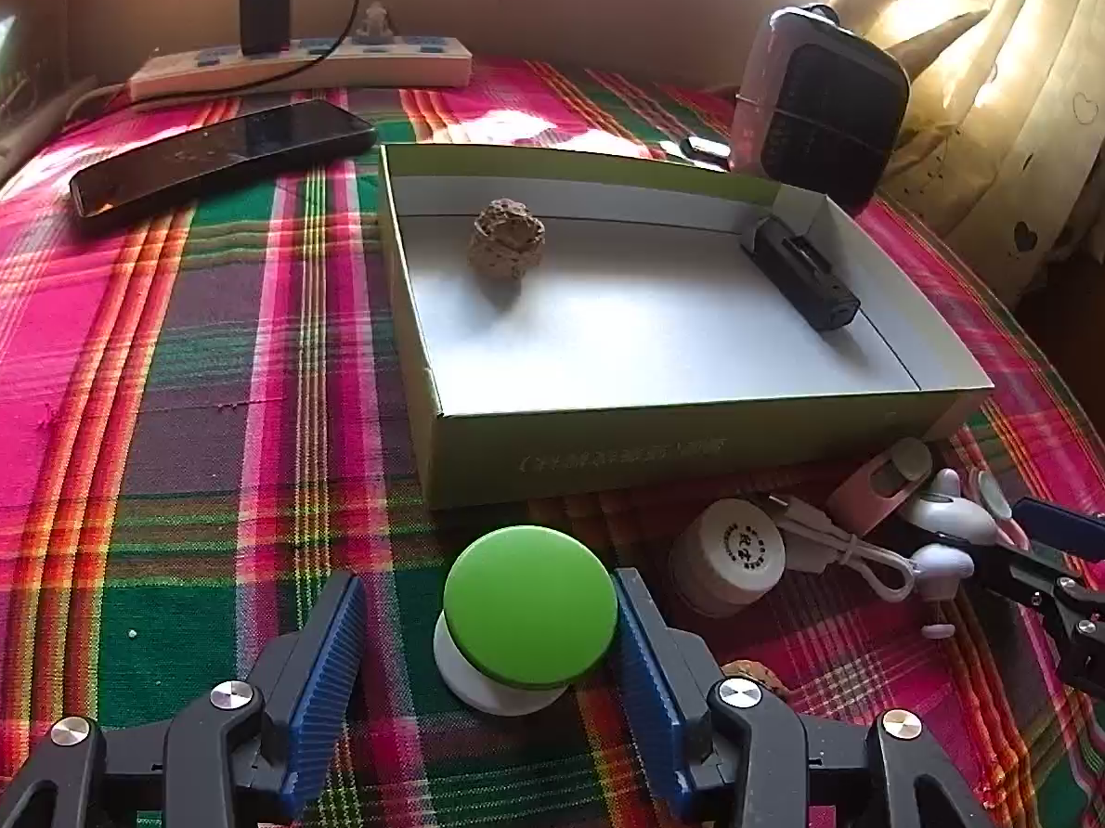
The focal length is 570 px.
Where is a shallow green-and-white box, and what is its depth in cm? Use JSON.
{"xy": [669, 429], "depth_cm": 13.5}
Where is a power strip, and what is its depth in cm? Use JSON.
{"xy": [405, 70], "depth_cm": 35.0}
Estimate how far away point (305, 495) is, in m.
0.144
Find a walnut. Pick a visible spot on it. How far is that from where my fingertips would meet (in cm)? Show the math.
Where the fingertips would meet: at (480, 585), depth ≈ 13.1 cm
Walnut: at (506, 239), depth ≈ 19.0 cm
Forward = object depth - fingertip depth = 19.0 - 13.1 = 5.9 cm
Right of the fingertips ≈ 0.9 cm
Down from the fingertips ≈ -10.3 cm
Total distance = √(forward² + right² + down²) = √(5.9² + 0.9² + (-10.3)²) = 11.9 cm
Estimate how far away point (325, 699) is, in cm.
8.6
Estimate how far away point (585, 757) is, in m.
0.112
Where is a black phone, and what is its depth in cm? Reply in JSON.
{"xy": [223, 155], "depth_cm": 23.8}
